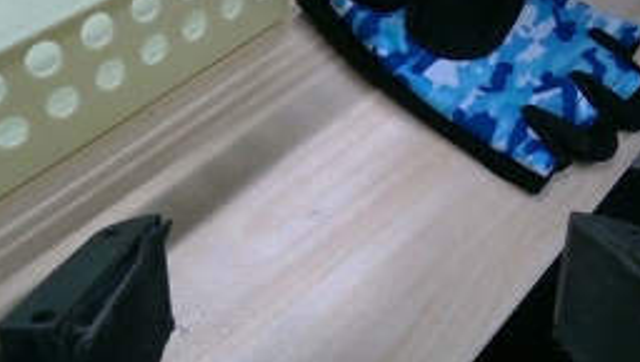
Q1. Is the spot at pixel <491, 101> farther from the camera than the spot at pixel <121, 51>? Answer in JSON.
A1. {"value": true}

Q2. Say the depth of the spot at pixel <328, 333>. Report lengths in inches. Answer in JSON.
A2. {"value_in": 5.4}

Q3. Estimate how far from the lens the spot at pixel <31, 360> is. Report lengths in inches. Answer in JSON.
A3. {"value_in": 2.4}

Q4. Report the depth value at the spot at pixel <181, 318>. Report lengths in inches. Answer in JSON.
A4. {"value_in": 5.3}

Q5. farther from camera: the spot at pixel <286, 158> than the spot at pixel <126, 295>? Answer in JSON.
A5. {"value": true}

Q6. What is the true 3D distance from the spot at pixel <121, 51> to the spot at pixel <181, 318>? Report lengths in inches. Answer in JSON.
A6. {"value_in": 2.9}

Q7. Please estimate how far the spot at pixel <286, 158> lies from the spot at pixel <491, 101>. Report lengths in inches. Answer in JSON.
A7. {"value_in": 2.7}

